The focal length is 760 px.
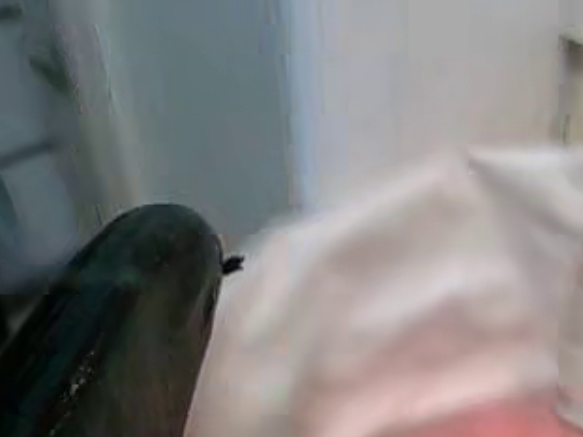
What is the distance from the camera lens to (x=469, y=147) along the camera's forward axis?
1.347 ft

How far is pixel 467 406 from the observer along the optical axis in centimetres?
42.5

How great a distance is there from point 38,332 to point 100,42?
35.1cm

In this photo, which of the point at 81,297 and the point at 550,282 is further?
the point at 550,282

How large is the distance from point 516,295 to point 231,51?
0.664ft

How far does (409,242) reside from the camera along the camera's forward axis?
0.367 meters

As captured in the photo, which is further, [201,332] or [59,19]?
[59,19]

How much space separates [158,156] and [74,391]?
363mm

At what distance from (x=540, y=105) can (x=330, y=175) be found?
0.612ft

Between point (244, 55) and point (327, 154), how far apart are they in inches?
2.13

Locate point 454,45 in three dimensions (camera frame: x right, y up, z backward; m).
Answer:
(0.079, 0.085, -0.363)

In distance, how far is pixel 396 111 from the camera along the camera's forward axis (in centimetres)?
35.1

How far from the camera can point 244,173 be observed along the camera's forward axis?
360 mm

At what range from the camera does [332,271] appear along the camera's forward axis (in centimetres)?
34.7

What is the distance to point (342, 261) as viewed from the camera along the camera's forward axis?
1.141 feet

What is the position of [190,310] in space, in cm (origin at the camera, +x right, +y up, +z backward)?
(-1.2, -1.1, -9.3)

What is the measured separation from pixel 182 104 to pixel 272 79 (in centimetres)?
7.8

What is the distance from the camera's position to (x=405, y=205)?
359 millimetres

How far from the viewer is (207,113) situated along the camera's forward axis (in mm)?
365

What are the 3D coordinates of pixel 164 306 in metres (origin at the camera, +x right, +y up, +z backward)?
(-0.013, -0.009, -0.085)
